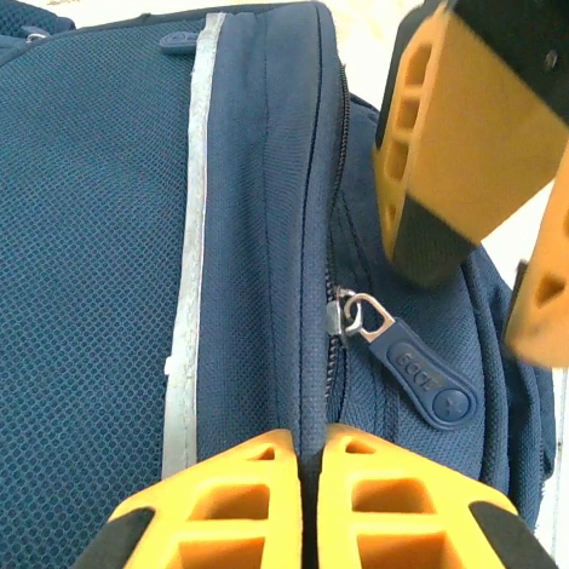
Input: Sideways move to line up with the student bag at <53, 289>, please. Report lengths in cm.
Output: left 7.0
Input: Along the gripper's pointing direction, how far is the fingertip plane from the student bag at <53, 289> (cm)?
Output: 4.4
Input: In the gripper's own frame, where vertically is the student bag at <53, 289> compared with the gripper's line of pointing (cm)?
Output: up 1.2
